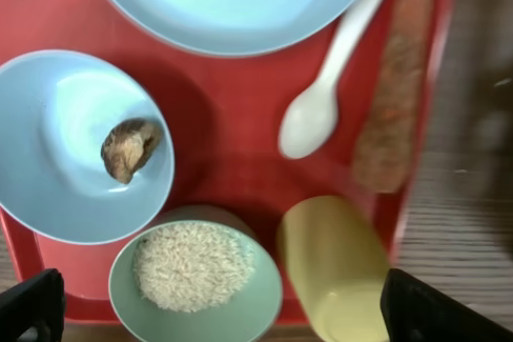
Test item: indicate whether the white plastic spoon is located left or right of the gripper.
Right.

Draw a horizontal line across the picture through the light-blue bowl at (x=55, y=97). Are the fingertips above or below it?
The fingertips appear below the light-blue bowl at (x=55, y=97) in the picture.

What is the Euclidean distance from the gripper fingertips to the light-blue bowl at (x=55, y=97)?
Looks like 193 mm.

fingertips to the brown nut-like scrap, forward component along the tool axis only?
125 mm in the pointing direction.

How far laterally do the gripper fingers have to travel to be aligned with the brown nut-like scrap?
Best guess: 55 mm to the left.

